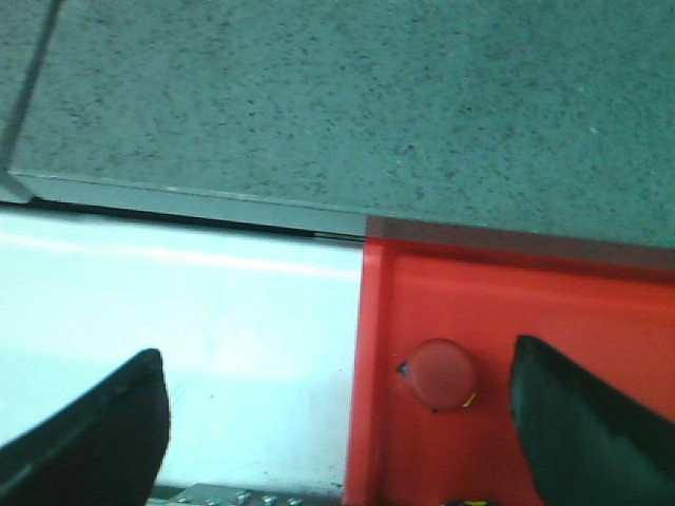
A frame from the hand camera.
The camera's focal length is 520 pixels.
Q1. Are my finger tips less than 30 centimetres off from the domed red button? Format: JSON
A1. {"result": true}

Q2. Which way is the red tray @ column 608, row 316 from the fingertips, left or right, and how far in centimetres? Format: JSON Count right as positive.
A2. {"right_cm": 18.6}

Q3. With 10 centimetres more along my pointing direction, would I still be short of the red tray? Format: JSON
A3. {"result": true}

